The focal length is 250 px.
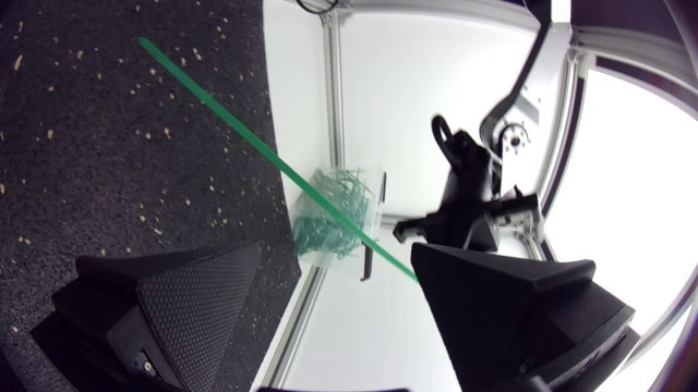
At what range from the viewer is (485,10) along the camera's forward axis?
0.447 meters

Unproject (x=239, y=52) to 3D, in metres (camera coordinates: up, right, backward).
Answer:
(0.166, -0.126, -0.264)

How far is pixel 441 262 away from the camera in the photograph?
0.077 m

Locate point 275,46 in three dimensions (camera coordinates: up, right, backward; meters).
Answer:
(0.235, -0.108, -0.367)

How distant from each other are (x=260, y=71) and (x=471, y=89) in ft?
1.935

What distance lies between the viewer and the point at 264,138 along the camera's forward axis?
35.9cm

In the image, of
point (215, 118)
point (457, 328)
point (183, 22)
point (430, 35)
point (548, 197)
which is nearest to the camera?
point (457, 328)

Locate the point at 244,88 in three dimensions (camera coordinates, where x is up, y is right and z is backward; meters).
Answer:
(0.124, -0.123, -0.291)

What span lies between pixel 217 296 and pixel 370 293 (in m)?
0.663

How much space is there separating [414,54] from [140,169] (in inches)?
26.90

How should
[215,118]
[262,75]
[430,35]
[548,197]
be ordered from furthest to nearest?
[548,197] > [430,35] > [262,75] > [215,118]

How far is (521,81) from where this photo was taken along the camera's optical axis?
0.215 m

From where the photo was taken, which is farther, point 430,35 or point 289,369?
point 430,35

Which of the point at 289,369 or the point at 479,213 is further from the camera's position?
the point at 289,369

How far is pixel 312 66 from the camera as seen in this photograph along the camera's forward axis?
54.8 cm

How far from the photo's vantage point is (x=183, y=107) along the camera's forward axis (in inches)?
7.78

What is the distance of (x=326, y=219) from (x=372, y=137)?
383 mm

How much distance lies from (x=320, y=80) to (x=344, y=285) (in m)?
0.584

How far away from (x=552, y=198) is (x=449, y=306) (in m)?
0.907

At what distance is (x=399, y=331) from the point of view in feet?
1.770

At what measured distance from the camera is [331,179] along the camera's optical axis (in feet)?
1.986

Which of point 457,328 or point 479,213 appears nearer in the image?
point 457,328

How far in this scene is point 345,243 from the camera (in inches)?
19.12
